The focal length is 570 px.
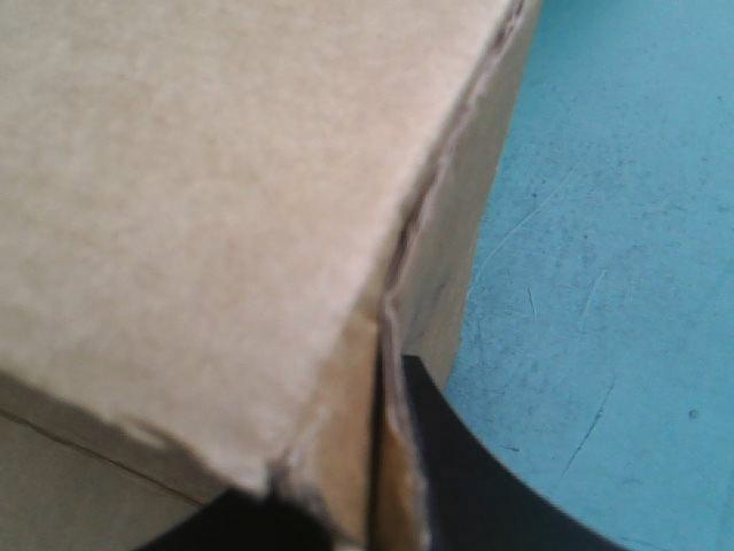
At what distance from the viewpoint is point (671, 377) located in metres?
0.24

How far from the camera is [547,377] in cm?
24.3

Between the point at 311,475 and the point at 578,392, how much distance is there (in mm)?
193

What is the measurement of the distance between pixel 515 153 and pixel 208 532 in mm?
264

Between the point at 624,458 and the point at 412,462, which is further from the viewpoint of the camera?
the point at 624,458

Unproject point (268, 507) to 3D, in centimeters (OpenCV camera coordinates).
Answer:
(-1.1, 3.1, 6.8)

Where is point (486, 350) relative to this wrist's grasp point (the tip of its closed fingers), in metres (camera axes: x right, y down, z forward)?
(0.052, 0.013, 0.127)

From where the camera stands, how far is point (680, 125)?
0.976ft

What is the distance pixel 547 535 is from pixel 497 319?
0.651ft

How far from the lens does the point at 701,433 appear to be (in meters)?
0.23

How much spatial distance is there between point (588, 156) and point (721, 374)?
11.8 centimetres

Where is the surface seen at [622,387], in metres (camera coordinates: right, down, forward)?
(0.108, 0.058, 0.240)

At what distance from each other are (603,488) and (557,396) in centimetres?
3.7

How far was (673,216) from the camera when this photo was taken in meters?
0.27

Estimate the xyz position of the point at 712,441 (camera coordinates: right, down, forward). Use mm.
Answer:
(139, 77, 229)

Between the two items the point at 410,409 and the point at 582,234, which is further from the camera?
the point at 582,234

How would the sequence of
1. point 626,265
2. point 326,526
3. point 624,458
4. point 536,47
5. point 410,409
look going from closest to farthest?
point 326,526, point 410,409, point 624,458, point 626,265, point 536,47

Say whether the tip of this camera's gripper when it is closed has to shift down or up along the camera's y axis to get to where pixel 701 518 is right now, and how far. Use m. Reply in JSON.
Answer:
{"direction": "down", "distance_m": 0.070}

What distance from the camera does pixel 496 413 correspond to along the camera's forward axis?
9.34 inches

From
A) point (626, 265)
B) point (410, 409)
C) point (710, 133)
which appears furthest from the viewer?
point (710, 133)

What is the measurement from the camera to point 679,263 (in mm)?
264

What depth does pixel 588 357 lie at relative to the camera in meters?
0.25

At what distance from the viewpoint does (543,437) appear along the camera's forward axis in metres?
0.23

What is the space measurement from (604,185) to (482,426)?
13.6 centimetres

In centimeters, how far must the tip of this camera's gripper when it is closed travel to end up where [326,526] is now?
5.9

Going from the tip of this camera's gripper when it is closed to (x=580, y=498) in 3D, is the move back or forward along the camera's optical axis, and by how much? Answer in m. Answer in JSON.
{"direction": "forward", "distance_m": 0.099}

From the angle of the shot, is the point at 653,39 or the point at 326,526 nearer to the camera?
the point at 326,526
